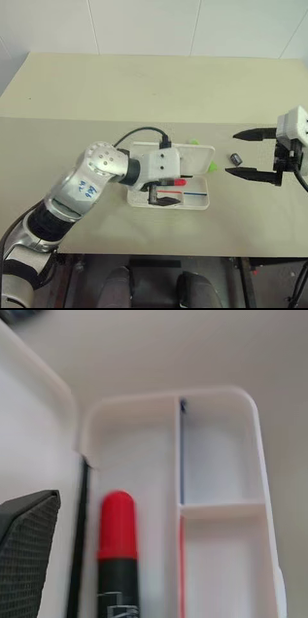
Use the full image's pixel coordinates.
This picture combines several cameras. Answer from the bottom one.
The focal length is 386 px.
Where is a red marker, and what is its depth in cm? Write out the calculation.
Location: (116, 579)
Opposite edges: (97, 598), (138, 598)
Size in pixels = 138 − 97 = 41 px
Actual size ≈ 1.6 cm
Distance from the camera = focal length × actual size / size in pixels = 386 × 1.6 / 41 = 15.1 cm
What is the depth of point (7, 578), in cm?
6.7
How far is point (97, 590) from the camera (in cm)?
15.4
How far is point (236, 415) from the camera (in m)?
0.18
